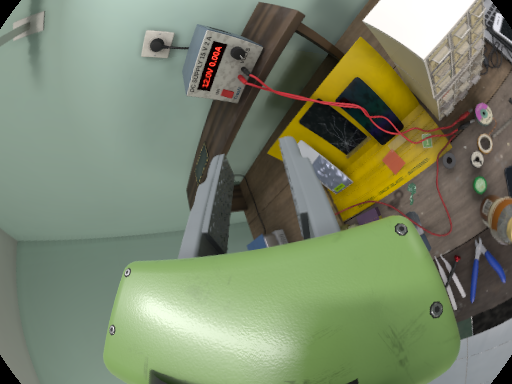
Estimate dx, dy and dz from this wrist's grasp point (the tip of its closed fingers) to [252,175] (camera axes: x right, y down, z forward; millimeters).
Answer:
(-15, -41, 669)

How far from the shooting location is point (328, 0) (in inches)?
10.40

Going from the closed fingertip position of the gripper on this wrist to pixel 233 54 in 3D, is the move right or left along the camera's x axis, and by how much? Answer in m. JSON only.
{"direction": "left", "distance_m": 0.034}

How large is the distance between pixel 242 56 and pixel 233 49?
0.75 inches

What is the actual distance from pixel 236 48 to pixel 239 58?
18 millimetres

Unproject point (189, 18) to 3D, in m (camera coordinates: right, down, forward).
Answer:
(-0.147, -0.383, 0.254)

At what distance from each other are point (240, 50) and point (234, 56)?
14mm

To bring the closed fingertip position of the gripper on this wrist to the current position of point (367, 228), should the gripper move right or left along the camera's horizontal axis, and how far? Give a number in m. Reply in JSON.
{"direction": "right", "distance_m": 0.032}

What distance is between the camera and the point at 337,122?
329mm

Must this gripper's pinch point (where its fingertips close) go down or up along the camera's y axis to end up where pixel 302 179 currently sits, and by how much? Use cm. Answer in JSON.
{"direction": "down", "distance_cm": 2.7}

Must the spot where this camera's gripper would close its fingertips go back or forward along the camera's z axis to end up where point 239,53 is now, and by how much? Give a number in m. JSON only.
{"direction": "forward", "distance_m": 0.083}

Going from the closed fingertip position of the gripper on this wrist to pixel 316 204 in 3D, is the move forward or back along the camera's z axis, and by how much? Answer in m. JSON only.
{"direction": "back", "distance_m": 0.072}

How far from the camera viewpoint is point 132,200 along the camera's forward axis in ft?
2.449

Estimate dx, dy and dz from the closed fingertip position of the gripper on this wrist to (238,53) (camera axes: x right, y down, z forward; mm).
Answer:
(-26, -181, 83)

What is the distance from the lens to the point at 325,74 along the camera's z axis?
0.436m

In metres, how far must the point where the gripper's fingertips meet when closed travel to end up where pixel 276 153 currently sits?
0.295

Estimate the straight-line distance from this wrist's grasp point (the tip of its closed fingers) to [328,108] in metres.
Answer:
0.254

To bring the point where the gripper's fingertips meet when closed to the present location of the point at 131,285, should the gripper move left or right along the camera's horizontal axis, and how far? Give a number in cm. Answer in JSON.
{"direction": "left", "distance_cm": 4.4}

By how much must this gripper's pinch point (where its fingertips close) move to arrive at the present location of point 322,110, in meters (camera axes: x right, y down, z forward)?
(0.130, -0.126, 0.173)

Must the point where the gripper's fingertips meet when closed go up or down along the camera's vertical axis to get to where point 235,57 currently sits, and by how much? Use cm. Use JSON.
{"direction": "up", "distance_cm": 17.7}
